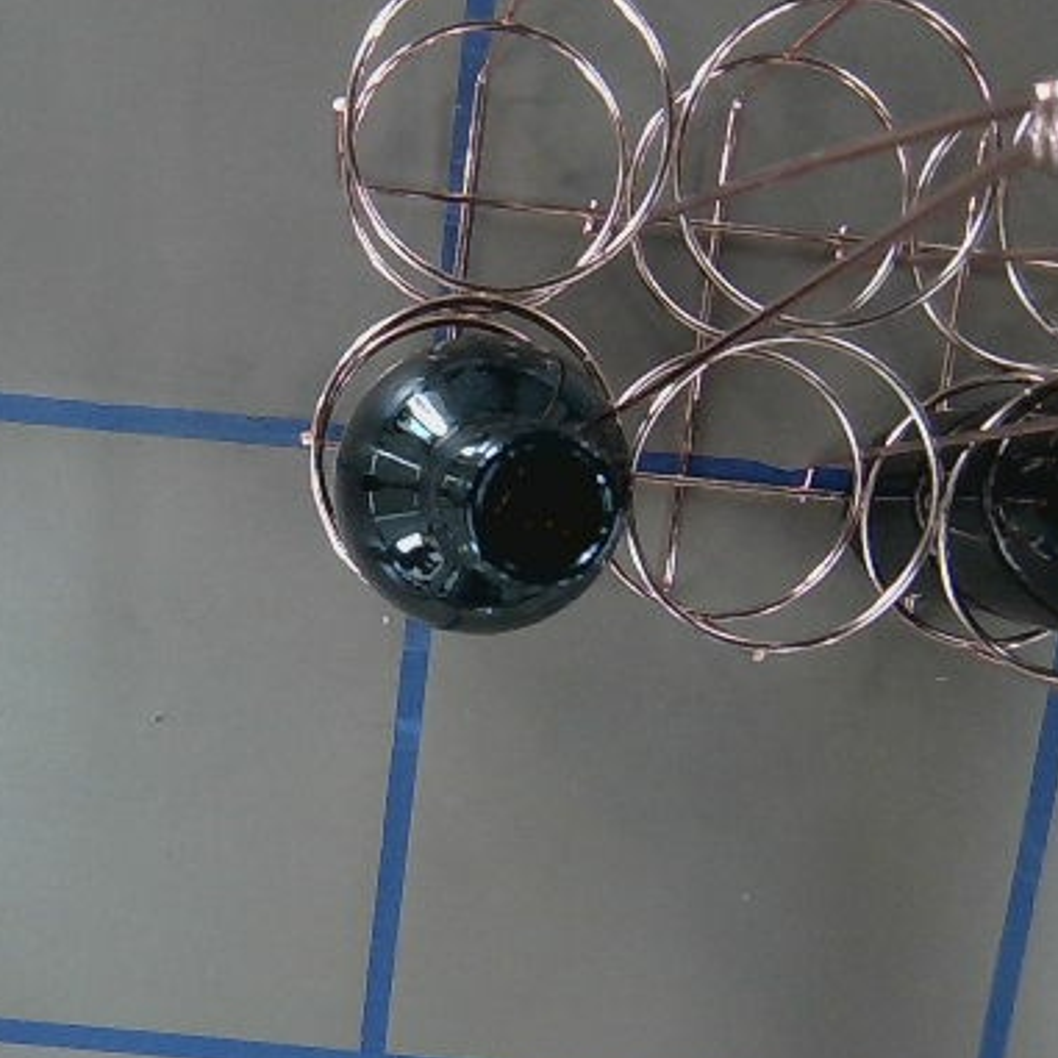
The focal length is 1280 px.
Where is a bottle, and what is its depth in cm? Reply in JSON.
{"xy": [481, 481], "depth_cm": 21.1}
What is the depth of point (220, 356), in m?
0.458
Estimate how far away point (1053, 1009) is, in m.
0.494
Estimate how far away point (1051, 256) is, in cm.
44.4
